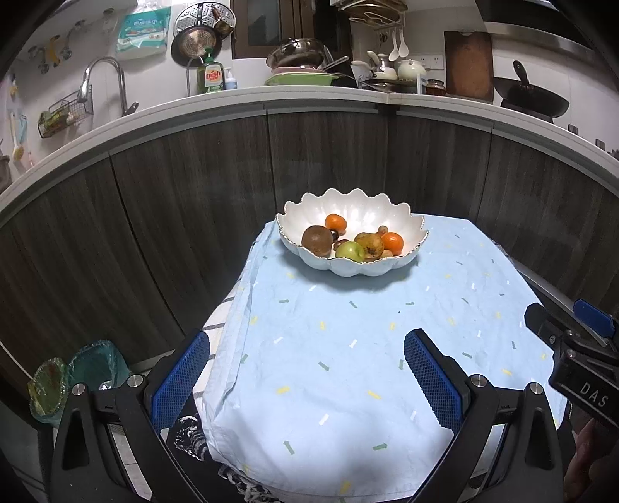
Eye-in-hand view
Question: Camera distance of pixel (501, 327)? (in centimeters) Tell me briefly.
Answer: Pixel (501, 327) appears at a camera distance of 26.4 centimeters.

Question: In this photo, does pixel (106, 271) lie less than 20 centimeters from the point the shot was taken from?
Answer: no

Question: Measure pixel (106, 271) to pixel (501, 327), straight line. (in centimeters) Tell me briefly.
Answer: Straight-line distance, pixel (106, 271) to pixel (501, 327): 85.3 centimeters.

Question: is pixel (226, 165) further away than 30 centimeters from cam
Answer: yes

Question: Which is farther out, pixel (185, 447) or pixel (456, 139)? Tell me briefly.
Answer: Between pixel (185, 447) and pixel (456, 139), the object deeper in the scene is pixel (456, 139).

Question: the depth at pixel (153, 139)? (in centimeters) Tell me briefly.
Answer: Pixel (153, 139) appears at a camera distance of 39.5 centimeters.

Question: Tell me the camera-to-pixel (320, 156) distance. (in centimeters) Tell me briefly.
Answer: Pixel (320, 156) has a depth from the camera of 64.2 centimeters.

